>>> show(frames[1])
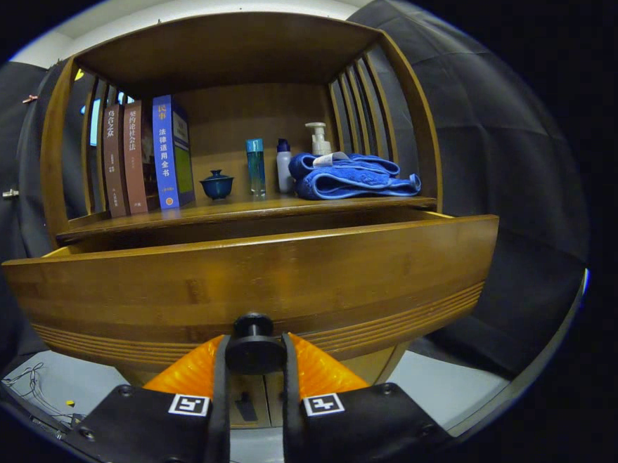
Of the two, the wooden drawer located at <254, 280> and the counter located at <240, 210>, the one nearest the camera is the wooden drawer.
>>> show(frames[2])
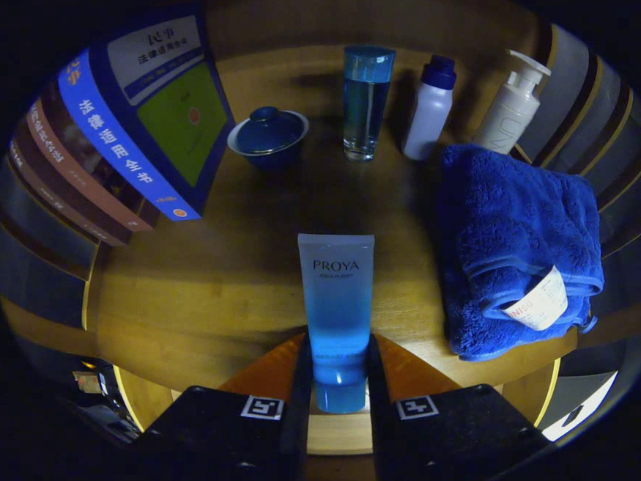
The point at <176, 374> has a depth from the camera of 144 millimetres.
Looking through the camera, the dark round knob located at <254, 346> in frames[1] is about 104 millimetres away.
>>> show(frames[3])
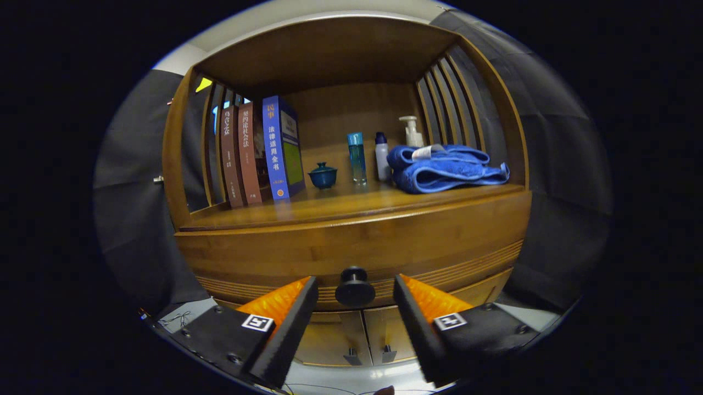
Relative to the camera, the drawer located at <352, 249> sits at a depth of 175 millimetres.
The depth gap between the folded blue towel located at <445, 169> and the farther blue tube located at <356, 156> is 198 millimetres.
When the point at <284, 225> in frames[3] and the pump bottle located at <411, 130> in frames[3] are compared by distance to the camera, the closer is the point at <284, 225> in frames[3].
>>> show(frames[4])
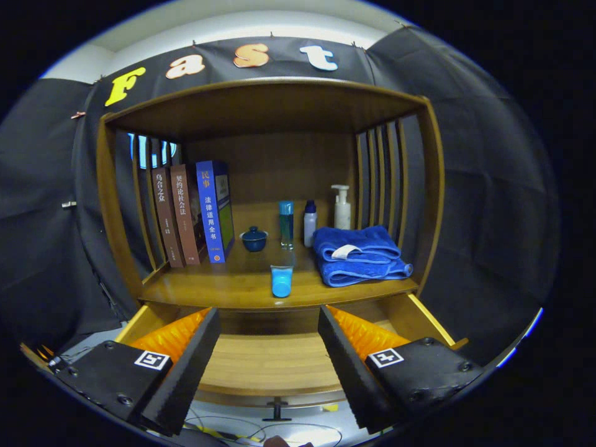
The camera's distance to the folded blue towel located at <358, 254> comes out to 356 millimetres.
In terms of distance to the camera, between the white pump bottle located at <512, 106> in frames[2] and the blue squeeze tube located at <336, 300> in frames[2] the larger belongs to the white pump bottle.
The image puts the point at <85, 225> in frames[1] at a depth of 226 millimetres.
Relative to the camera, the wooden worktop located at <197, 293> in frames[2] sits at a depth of 179 millimetres.
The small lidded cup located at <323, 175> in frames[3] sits 400 millimetres from the camera.
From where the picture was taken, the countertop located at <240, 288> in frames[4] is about 337 millimetres away.
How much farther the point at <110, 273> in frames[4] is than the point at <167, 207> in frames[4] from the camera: 432 millimetres.
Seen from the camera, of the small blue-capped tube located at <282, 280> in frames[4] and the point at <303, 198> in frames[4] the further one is the point at <303, 198> in frames[4].
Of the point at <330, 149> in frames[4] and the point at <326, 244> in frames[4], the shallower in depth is the point at <326, 244> in frames[4].
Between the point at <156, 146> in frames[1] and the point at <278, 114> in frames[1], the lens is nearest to the point at <156, 146> in frames[1].
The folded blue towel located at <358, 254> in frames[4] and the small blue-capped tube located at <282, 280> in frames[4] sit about 147 millimetres from each other.
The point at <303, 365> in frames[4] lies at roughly 258 millimetres from the camera.
